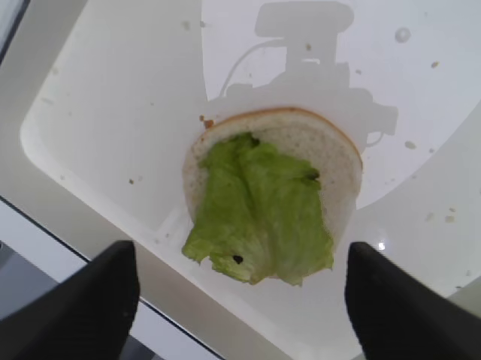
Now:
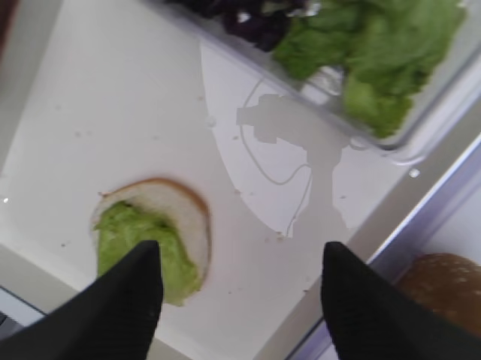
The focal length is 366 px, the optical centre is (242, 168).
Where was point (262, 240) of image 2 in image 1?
[425, 215]
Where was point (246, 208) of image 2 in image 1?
[418, 168]
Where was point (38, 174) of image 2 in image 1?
[115, 76]
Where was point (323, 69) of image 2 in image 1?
out of view
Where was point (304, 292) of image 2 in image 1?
[458, 288]
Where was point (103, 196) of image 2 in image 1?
[205, 124]
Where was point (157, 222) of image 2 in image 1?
[307, 171]
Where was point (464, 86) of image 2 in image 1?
out of view
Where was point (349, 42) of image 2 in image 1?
out of view
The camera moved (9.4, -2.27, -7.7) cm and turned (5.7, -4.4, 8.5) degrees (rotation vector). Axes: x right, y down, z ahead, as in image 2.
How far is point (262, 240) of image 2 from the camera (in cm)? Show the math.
Match in image 1: (425, 215)
Lens distortion: small
Without the rotation = (425, 215) rotated by (-5.7, 4.4, -8.5) degrees = (473, 224)
Disparity in x = 473 - 262 = 211 px
Pixels from centre = 473 - 242 = 231 px
Depth = (focal length * move right - pixels from centre * move ahead) / disparity = (366 * 9.4 - 231 * (-7.7)) / 211 = (3440.4 - (-1778.7)) / 211 = 5219.1 / 211 = 24.7 cm
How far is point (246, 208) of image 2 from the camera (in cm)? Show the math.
Match in image 1: (418, 168)
Lens distortion: small
Without the rotation = (418, 168) rotated by (-5.7, 4.4, -8.5) degrees = (455, 176)
Disparity in x = 455 - 246 = 209 px
Pixels from centre = 455 - 242 = 213 px
Depth = (focal length * move right - pixels from centre * move ahead) / disparity = (366 * 9.4 - 213 * (-7.7)) / 209 = (3440.4 - (-1640.1)) / 209 = 5080.5 / 209 = 24.3 cm
